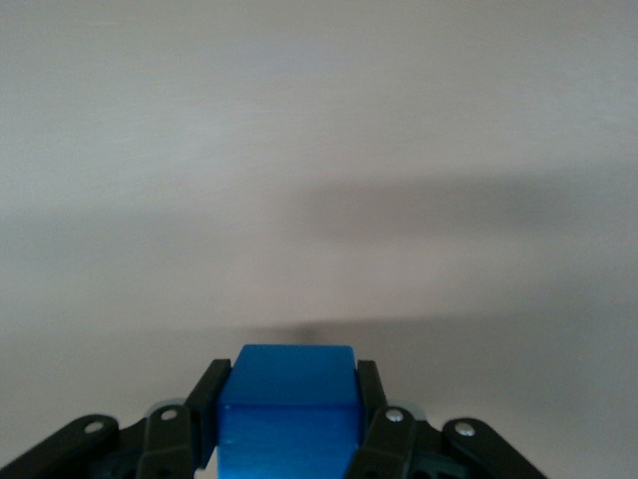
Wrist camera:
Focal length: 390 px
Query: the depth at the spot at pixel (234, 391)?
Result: In camera coordinates, the spot at pixel (234, 391) has a depth of 13.2 cm.
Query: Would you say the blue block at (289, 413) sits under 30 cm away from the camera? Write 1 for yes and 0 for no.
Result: 1
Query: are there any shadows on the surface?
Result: yes, a few soft ones
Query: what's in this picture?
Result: a black gripper holding a blue block in front of a plain, greyish surface with soft shadows.
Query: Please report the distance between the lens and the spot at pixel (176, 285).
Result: In camera coordinates, the spot at pixel (176, 285) has a depth of 20.6 cm.
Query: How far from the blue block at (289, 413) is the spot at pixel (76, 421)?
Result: The direct distance between the spot at pixel (76, 421) and the blue block at (289, 413) works out to 6.3 cm.
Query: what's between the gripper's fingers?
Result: a blue block
